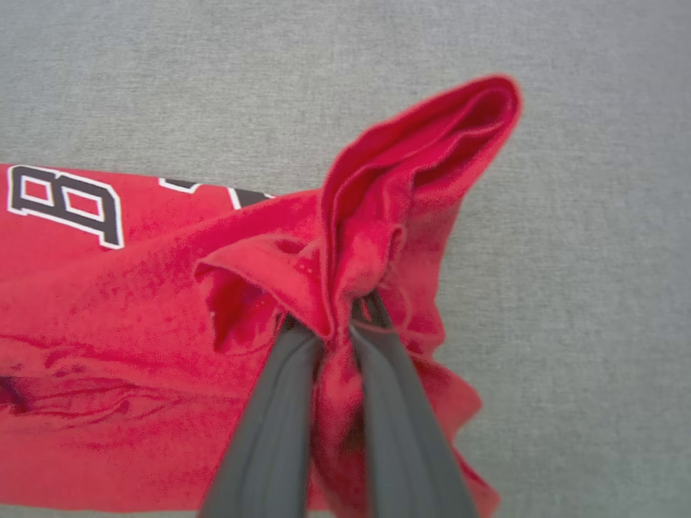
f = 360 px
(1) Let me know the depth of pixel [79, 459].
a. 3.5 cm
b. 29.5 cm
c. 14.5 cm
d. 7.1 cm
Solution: c
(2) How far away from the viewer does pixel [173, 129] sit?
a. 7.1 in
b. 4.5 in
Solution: a
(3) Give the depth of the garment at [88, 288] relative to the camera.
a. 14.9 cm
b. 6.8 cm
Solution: a
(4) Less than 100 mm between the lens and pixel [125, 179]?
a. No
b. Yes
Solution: a
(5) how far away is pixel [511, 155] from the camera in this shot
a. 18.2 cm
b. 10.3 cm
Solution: a
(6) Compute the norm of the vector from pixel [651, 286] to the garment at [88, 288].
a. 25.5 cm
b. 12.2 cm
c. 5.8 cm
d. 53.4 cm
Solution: a
